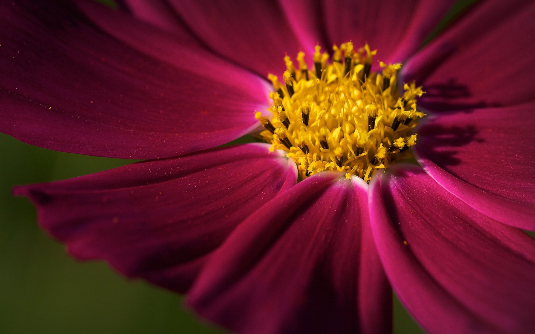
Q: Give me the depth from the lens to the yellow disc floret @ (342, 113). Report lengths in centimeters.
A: 7.0cm
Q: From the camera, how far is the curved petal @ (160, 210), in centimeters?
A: 6.1cm
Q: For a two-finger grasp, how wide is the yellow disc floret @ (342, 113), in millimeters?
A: 16mm
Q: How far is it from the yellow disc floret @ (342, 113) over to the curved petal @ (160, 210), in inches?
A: 0.8in
